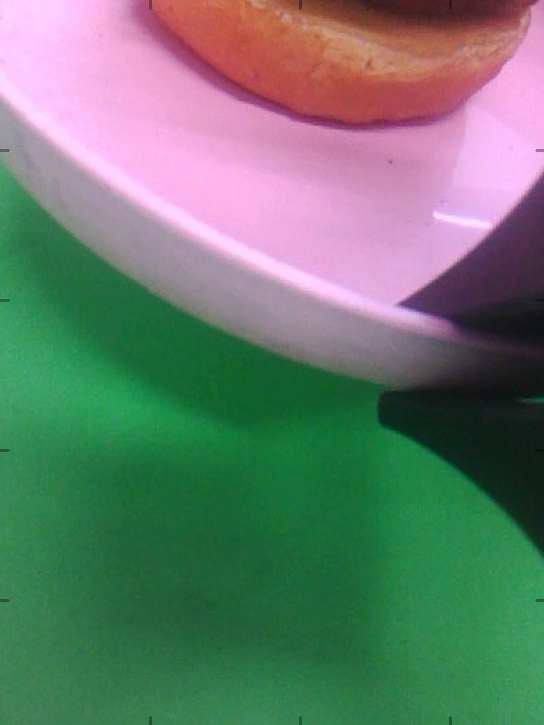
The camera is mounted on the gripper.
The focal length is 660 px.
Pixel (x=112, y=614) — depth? Relative to the camera, pixel (x=112, y=614) sits at a depth of 12.7 cm.
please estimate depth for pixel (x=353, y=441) The camera is separated from pixel (x=353, y=441) by 15.5 cm.
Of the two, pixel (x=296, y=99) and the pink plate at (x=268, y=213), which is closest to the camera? Of pixel (x=296, y=99) and the pink plate at (x=268, y=213), the one in front from the camera's view is the pink plate at (x=268, y=213).
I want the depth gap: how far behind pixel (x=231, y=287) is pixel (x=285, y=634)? Behind pixel (x=231, y=287), at a greater camera distance, sits pixel (x=285, y=634), by 4.4 cm.
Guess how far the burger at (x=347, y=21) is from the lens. From the lens, the burger at (x=347, y=21) is about 13.8 cm away.
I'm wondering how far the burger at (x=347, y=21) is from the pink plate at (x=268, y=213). The real-world distance between the pink plate at (x=268, y=213) and the burger at (x=347, y=21) is approximately 4.6 cm.
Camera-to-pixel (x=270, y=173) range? Pixel (x=270, y=173) appears at a camera distance of 13.4 cm.
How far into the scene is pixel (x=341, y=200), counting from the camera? Measured from the camera, pixel (x=341, y=200) is 13.4 cm away.
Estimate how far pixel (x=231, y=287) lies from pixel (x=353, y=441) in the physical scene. distance from pixel (x=353, y=441) to pixel (x=231, y=287) is roughly 7.9 cm
